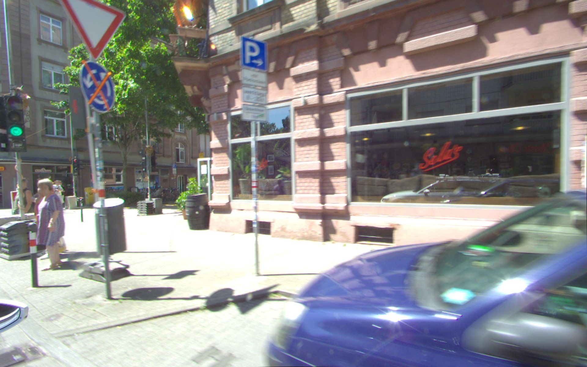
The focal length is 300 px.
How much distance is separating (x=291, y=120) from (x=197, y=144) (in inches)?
1212

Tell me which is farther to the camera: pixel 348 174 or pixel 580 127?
pixel 348 174

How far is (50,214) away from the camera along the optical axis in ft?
18.1

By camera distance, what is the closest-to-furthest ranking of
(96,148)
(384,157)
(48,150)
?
(384,157), (48,150), (96,148)

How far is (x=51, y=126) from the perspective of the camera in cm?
2388

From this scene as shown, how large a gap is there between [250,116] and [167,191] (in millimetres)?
27977

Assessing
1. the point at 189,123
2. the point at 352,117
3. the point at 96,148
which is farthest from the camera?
the point at 96,148

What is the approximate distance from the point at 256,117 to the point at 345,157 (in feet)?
9.02

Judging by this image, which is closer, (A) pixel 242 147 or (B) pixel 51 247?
(B) pixel 51 247

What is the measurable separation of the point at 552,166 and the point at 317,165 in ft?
13.3

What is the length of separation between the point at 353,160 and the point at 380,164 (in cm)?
476

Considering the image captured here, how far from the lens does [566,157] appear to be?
446 cm

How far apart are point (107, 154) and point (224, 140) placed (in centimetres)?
2404

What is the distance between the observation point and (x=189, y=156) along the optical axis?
3433cm

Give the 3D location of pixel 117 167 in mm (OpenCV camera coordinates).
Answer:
(-16197, -1911, 27510)

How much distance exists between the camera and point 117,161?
90.6ft

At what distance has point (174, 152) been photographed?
32.8 meters

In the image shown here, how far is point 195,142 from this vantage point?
115ft

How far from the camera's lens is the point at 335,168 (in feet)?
21.2

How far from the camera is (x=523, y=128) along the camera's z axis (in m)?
9.13

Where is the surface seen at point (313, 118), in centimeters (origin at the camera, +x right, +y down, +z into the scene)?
(45, -154, 680)

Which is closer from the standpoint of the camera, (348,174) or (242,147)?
(348,174)

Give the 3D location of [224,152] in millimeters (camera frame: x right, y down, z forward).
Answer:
(-1869, -957, 8113)
